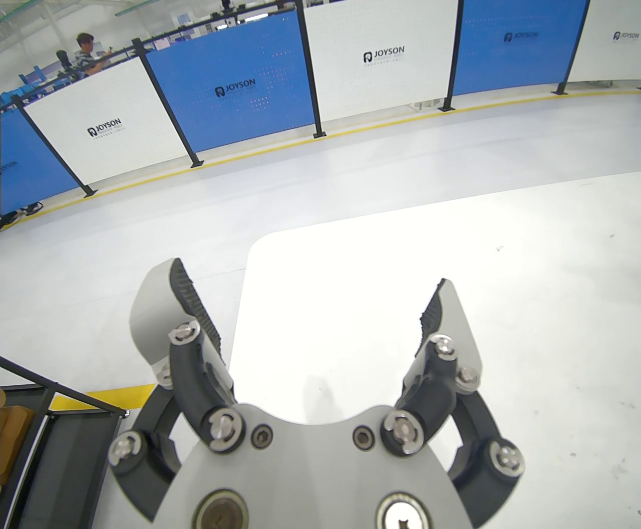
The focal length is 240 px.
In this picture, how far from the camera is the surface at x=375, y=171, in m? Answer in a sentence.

Its depth is about 1.98 meters.

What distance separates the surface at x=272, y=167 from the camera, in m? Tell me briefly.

About 2.40 meters from the camera.

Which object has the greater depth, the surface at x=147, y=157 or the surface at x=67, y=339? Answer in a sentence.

It's the surface at x=147, y=157.

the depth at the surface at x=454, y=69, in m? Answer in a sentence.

Its depth is about 2.41 meters.

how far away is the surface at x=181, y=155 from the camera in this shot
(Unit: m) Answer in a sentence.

I'd estimate 2.68 meters.

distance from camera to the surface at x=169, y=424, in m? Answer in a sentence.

It's about 0.08 meters away.

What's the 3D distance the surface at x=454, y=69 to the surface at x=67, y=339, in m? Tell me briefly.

Roughly 4.08 meters in a straight line.

